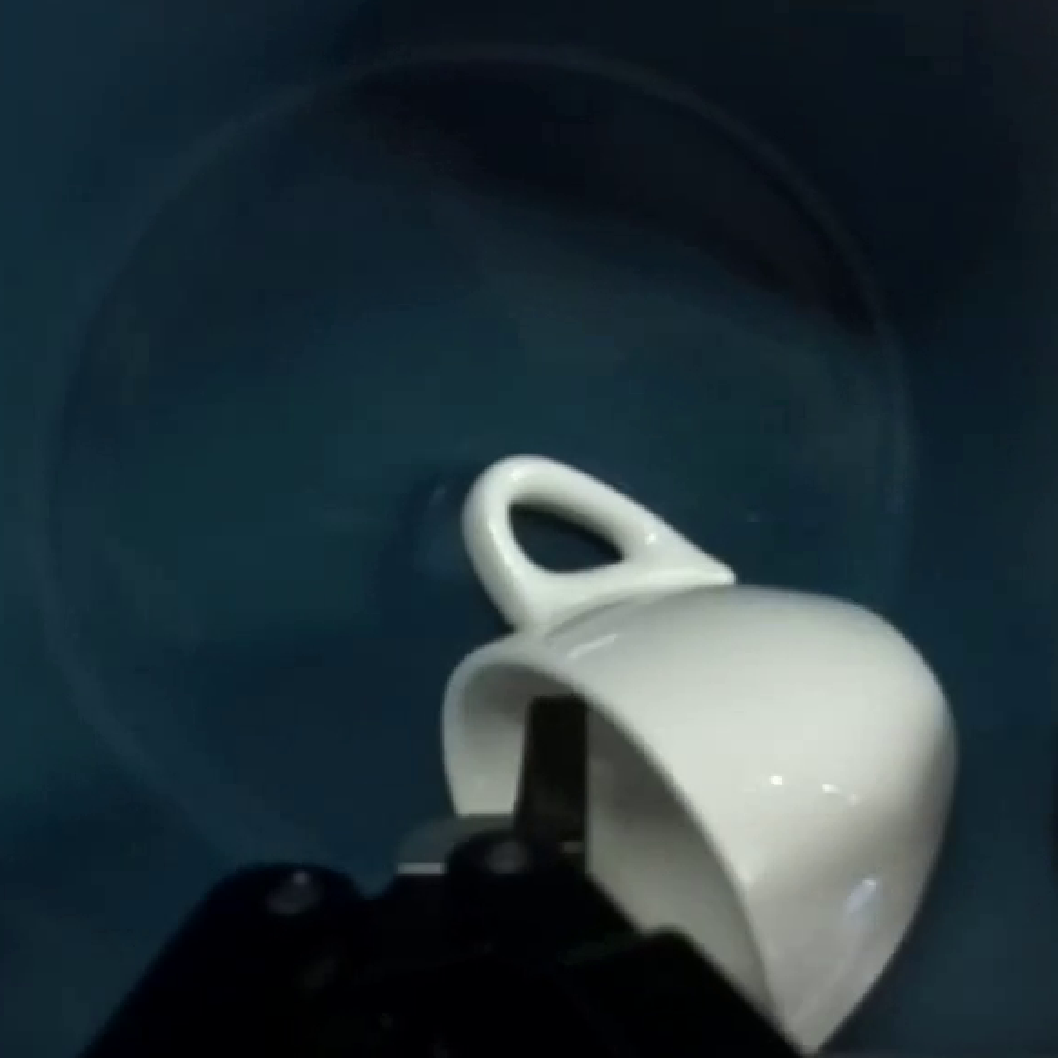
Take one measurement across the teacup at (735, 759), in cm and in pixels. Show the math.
True span ≈ 6.6 cm
Endpoints: (486, 591), (924, 888)
Apparent span = sqrt((924 - 486)^2 + (888 - 591)^2) = 529 px
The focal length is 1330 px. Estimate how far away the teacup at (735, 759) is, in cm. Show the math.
Depth = focal length * true span / apparent span = 1330 * 6.6 / 529 = 16.6 cm
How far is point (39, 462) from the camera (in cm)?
16.2
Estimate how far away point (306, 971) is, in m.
0.106
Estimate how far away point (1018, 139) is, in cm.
14.6
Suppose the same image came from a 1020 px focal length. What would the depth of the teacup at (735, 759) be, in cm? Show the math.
Depth = focal length * true span / apparent span = 1020 * 6.6 / 529 = 12.7 cm
